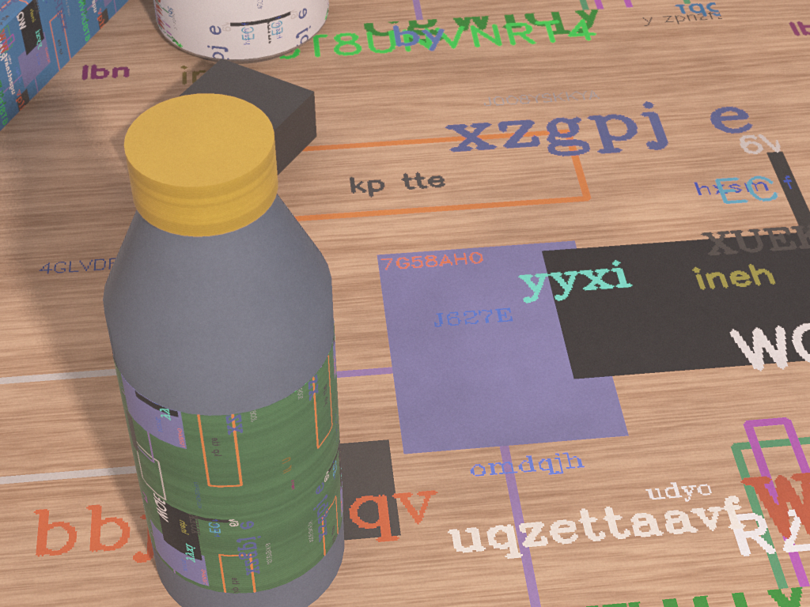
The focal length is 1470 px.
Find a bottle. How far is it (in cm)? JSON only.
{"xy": [226, 362], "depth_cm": 30.7}
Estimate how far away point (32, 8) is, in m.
0.515
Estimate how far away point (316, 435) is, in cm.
33.9
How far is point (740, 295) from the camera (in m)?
0.460
